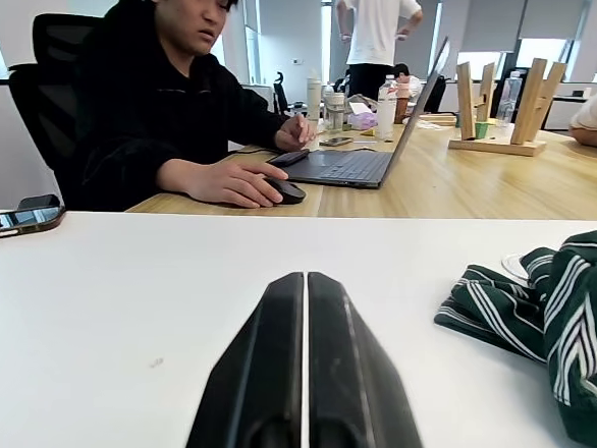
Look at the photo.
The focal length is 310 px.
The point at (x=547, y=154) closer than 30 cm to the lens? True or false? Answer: False
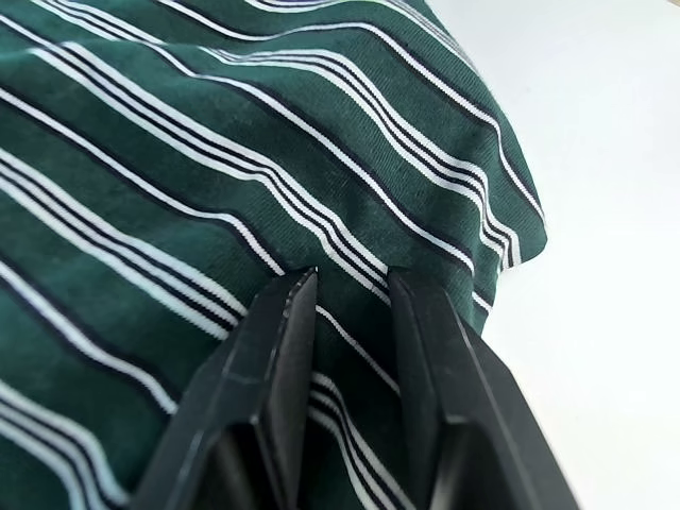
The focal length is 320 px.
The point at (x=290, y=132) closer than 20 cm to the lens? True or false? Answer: True
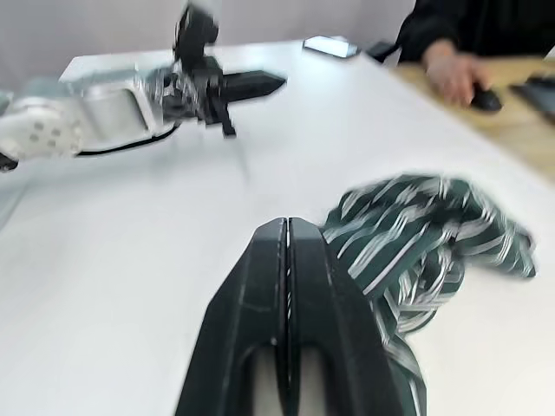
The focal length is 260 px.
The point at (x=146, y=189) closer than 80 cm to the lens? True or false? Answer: True
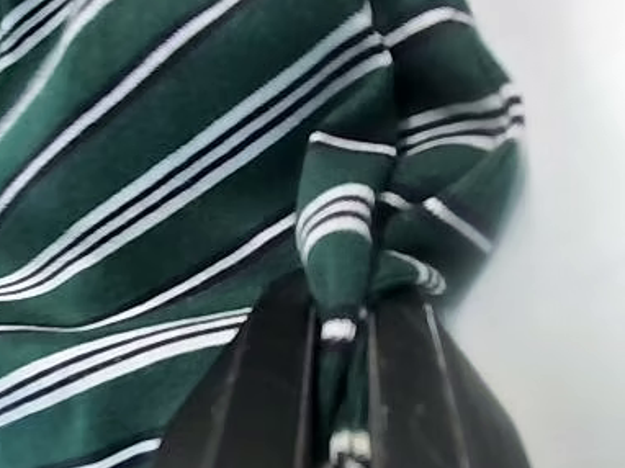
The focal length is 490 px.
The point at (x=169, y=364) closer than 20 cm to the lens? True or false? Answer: True
